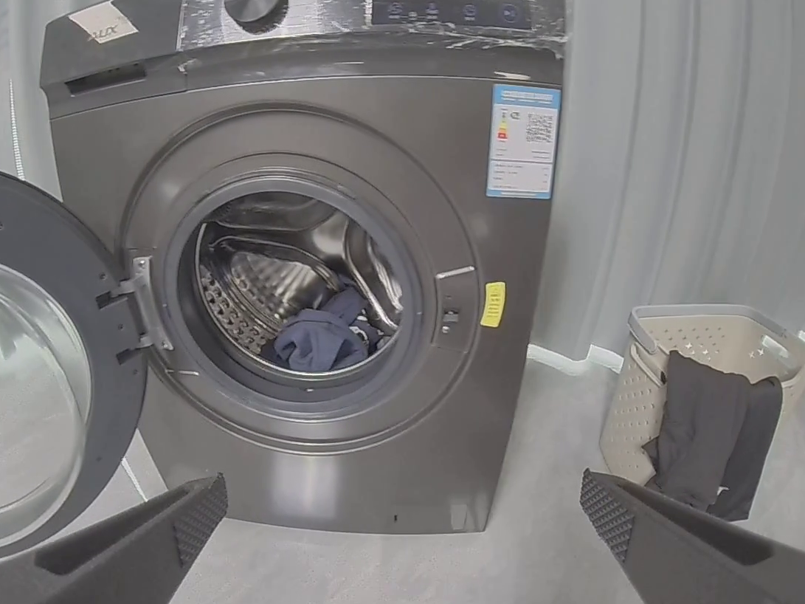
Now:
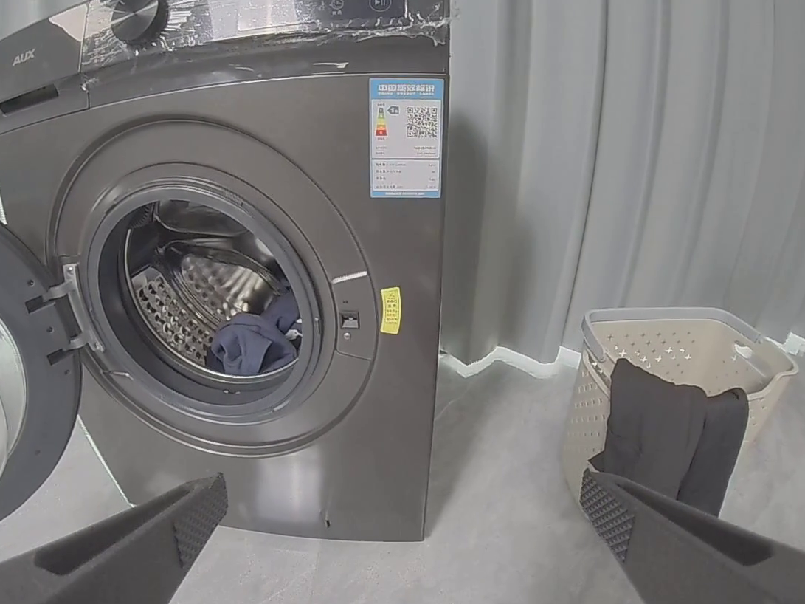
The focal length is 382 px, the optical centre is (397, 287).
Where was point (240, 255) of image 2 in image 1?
[298, 251]
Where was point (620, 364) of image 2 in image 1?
[673, 355]
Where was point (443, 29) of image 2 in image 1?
[565, 45]
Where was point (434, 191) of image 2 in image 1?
[545, 193]
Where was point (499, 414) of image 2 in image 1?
[538, 409]
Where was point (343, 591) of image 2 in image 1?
[410, 584]
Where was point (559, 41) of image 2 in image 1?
[598, 50]
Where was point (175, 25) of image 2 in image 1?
[295, 12]
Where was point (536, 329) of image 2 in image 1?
[569, 328]
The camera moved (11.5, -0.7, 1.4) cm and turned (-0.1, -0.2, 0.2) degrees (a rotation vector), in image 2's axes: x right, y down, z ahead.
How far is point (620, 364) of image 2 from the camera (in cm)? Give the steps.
In image 1: (673, 355)
Lens distortion: too large to triangulate
Depth by eye ≈ 51.0 cm
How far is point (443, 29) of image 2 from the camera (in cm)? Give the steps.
In image 1: (565, 45)
Lens distortion: too large to triangulate
Depth by eye ≈ 28.8 cm
